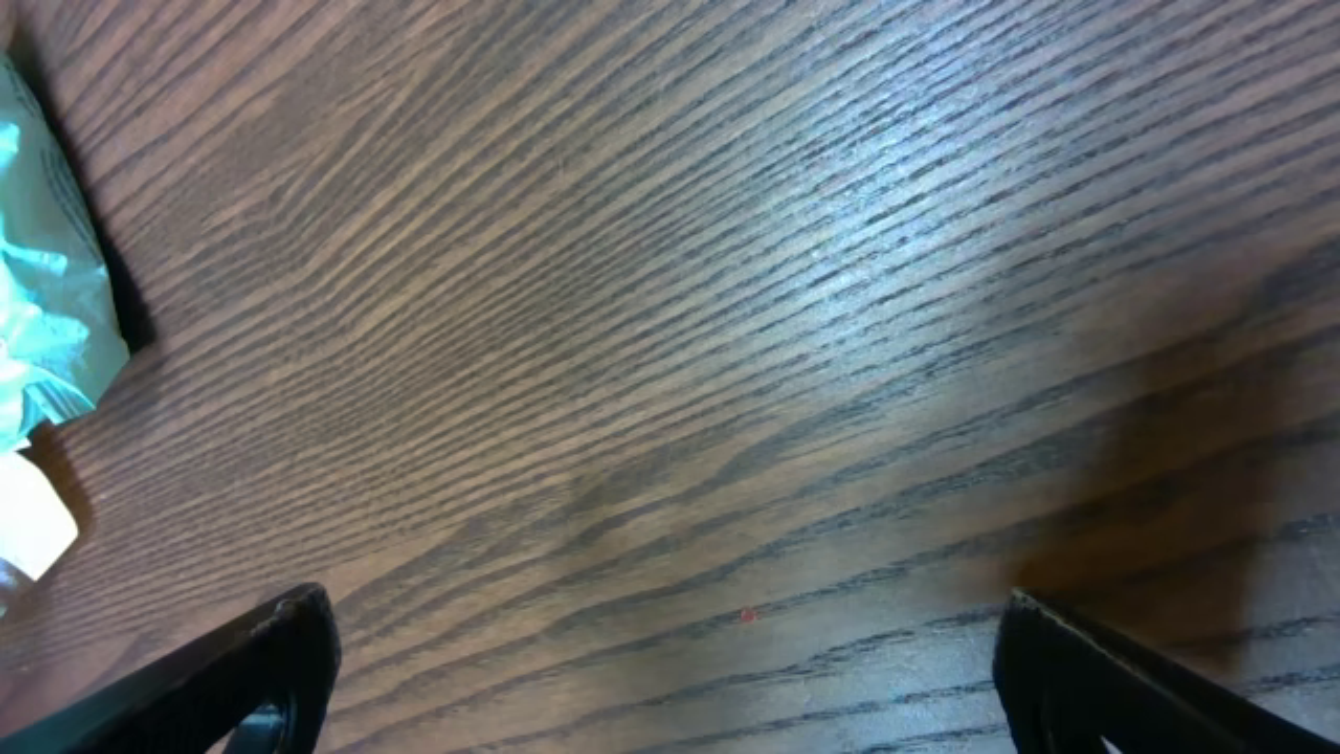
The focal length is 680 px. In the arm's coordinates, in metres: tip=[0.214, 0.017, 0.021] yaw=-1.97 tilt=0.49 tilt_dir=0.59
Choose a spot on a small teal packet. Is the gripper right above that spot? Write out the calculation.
Small teal packet: pixel (63, 346)
Going straight down, the gripper lands at: (734, 539)
Gap right in the picture: about -0.181 m
Gap up in the picture: about 0.026 m
Picture right, in the arm's axes = (cos(yaw), sin(yaw)) = (cos(-1.97), sin(-1.97)) = (-0.389, -0.921)
Picture up, in the arm's axes = (-sin(yaw), cos(yaw)) = (0.921, -0.389)
Move = gap right * picture right + gap up * picture up = -0.181 * (-0.389, -0.921) + 0.026 * (0.921, -0.389) = (0.094, 0.157) m
New position = tip + move = (0.214, 0.017) + (0.094, 0.157) = (0.308, 0.174) m
Length of the move = sqrt(0.094^2 + 0.157^2) = 0.183 m
Lined up (within 0.02 m)? 0.183 >= 0.02, so no
